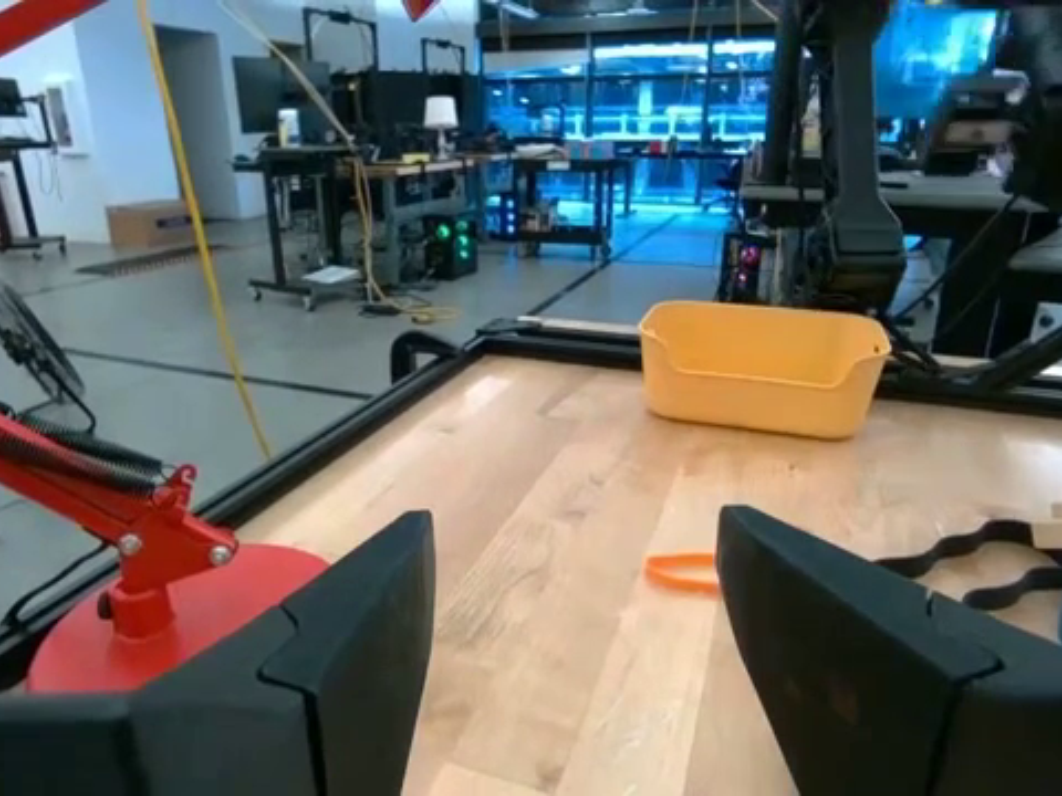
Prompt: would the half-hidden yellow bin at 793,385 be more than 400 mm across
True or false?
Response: false

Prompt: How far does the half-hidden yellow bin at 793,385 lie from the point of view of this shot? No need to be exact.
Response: 575 mm

